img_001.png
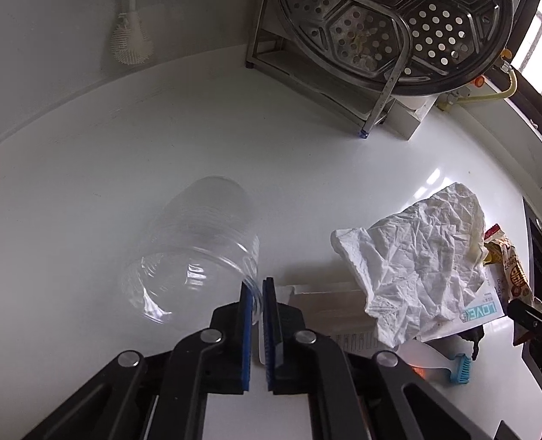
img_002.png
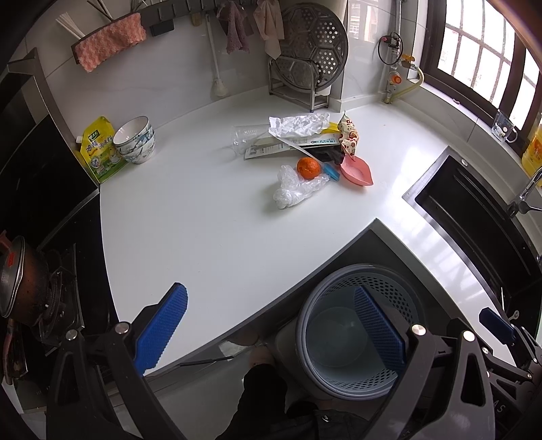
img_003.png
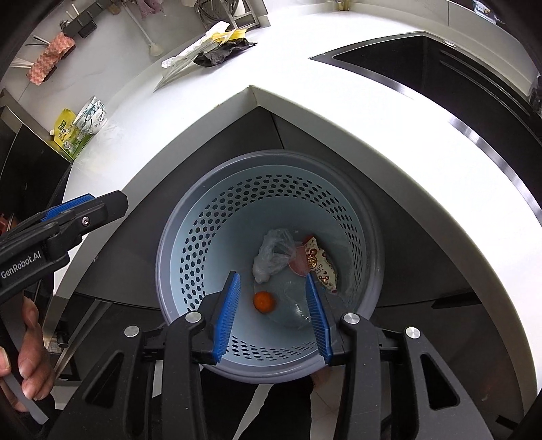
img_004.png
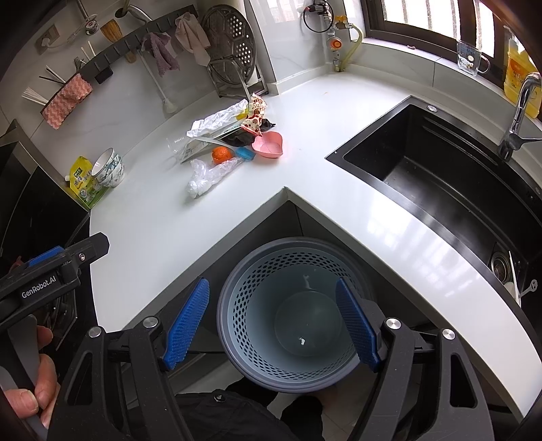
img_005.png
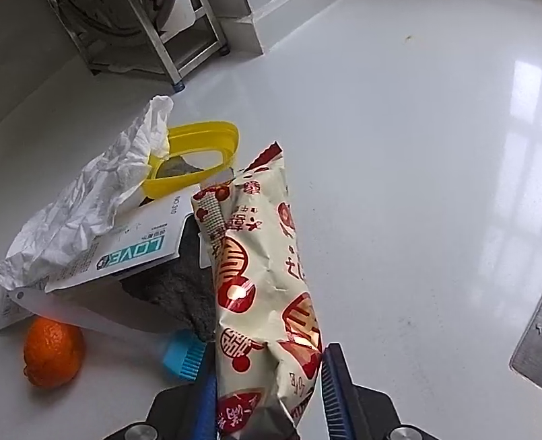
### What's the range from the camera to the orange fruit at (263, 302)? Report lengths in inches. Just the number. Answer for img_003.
16.6

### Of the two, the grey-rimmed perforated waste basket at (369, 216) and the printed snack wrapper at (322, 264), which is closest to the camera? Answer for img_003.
grey-rimmed perforated waste basket

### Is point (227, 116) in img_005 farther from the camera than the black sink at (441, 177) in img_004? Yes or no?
no

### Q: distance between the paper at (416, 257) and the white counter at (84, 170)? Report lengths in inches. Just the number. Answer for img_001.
11.0

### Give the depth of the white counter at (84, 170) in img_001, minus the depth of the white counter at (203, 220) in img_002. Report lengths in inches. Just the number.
-6.4

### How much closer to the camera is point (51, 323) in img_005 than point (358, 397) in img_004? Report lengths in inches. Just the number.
17.4

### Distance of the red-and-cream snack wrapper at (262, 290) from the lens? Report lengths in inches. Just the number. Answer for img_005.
4.4

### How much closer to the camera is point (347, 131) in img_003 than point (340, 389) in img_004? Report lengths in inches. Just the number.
22.2

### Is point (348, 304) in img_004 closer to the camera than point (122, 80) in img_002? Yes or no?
yes

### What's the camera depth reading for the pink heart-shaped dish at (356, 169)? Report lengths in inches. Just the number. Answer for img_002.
15.5

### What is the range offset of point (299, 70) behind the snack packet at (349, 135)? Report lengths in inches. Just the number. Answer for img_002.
5.2

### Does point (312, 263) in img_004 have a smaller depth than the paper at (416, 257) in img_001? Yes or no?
no

